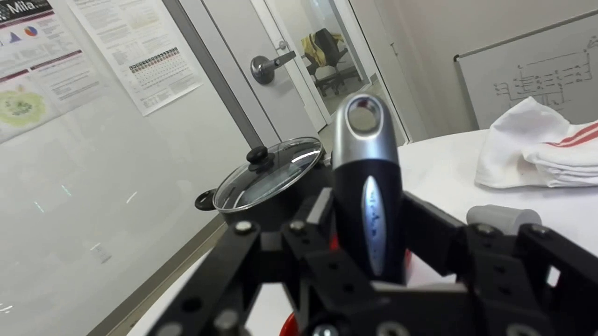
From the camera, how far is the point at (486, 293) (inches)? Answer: Somewhere near 3.3 inches.
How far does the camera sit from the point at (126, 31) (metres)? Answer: Close to 2.317 metres.
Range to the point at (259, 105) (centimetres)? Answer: Close to 116.6 centimetres.
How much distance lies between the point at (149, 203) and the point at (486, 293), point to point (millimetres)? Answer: The distance is about 2523 millimetres.
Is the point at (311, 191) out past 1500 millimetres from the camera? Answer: no
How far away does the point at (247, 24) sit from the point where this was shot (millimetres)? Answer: Estimated at 1165 millimetres.
